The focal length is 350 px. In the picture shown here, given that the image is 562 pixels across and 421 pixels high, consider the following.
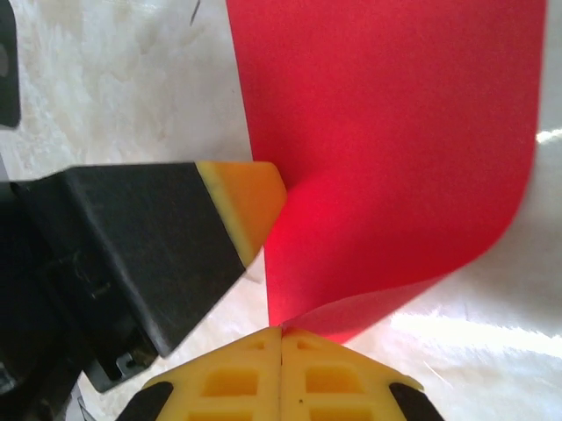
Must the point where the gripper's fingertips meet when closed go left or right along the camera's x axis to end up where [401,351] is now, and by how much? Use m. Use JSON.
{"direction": "right", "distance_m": 0.041}

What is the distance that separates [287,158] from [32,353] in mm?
95

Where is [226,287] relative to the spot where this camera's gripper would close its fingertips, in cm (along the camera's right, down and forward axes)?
(-1.6, -1.5, 0.4)

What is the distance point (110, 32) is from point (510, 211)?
0.715ft

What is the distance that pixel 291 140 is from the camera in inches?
5.01

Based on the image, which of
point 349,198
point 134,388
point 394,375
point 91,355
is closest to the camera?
point 394,375

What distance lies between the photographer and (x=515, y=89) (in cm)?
8.0

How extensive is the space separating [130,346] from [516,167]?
0.11m

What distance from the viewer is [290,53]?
0.388ft

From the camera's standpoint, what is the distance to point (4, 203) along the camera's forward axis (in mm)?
75

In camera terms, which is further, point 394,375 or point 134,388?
point 134,388

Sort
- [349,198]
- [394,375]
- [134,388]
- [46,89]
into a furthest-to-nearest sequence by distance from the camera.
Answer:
[134,388]
[46,89]
[349,198]
[394,375]

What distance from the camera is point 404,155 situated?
0.10 meters

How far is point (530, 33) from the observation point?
0.08 metres

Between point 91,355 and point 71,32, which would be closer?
point 91,355

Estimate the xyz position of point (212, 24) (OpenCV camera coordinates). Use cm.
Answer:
(-2.8, -7.8, 14.0)

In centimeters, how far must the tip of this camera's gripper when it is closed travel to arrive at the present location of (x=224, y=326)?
11.0

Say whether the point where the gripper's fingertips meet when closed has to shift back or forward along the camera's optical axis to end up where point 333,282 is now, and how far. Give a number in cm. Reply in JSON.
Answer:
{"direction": "forward", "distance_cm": 3.8}

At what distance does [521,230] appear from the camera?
8.6 centimetres

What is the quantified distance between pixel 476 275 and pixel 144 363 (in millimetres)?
96

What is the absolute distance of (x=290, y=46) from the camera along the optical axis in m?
0.12

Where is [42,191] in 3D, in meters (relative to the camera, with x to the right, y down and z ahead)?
(-0.055, -0.005, 0.078)

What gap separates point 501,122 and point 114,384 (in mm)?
119

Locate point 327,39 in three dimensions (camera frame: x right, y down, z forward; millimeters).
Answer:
(15, -55, 107)

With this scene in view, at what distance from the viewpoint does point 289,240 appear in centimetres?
14.1

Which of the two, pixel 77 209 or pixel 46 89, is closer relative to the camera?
pixel 77 209
